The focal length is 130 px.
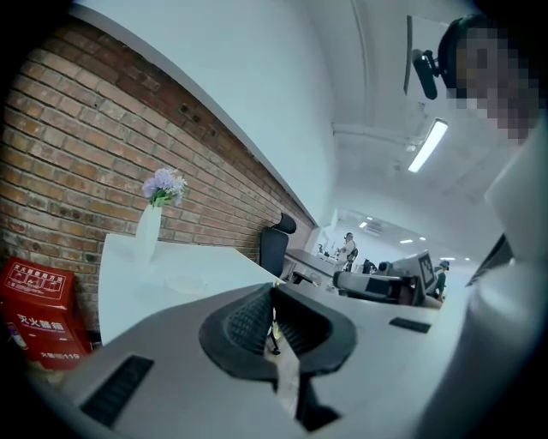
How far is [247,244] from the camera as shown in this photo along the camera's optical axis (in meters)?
1.188

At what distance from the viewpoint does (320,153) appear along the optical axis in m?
1.629

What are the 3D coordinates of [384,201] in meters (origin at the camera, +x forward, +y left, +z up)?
(2.525, -2.645, 0.420)

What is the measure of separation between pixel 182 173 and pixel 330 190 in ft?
9.575

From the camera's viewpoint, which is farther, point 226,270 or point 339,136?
point 339,136

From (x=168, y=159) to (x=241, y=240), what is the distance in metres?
0.803

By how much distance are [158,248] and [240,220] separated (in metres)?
0.601

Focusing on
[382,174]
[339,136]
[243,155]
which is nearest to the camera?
[243,155]

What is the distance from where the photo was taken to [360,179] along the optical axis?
2.864 meters

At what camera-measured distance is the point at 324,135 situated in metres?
1.532

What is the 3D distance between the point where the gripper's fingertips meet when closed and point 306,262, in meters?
1.737

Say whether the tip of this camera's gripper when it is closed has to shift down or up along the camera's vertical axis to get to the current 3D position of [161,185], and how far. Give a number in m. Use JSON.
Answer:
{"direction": "up", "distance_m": 0.145}

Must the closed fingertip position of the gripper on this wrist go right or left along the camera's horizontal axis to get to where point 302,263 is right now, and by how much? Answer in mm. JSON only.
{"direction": "right", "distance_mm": 384}

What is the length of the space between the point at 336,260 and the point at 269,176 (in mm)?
3588

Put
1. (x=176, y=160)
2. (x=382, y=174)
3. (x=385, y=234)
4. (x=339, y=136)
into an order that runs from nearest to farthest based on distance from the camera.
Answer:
(x=176, y=160)
(x=339, y=136)
(x=382, y=174)
(x=385, y=234)

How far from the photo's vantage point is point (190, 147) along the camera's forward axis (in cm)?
52.7

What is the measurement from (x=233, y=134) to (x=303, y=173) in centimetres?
87.7

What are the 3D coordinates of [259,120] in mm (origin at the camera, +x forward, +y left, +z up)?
(642, 83, 576)

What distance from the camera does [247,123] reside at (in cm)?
58.4

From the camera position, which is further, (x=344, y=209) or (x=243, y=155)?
(x=344, y=209)

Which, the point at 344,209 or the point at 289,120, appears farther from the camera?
the point at 344,209

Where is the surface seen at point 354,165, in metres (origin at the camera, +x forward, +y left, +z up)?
(2.759, -1.993, 1.324)

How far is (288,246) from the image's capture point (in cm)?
211.6

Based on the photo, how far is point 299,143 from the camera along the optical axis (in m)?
1.085

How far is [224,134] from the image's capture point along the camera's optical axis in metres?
0.644

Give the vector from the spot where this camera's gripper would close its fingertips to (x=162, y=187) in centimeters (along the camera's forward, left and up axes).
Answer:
(17.8, 31.9, 14.3)

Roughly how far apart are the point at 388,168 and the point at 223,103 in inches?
132.54
